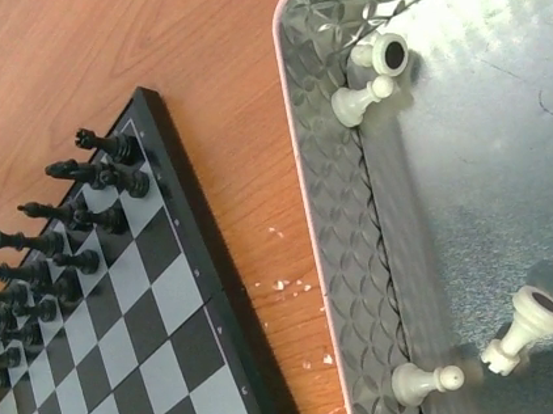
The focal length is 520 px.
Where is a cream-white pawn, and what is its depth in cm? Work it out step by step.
Location: (414, 383)
Edge pixels: (392, 384), (461, 384)
Size in the image = 461 - 392 = 69 px
Real size ~ 2.4 cm
Depth = focal length * real size / size in the image = 520 * 2.4 / 69 = 18.1 cm
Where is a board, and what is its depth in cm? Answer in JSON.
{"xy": [155, 354], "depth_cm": 27.3}
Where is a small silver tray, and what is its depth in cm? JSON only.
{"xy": [493, 180], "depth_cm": 18.1}
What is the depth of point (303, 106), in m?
0.18
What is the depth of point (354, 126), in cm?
21.3
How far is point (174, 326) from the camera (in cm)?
26.5
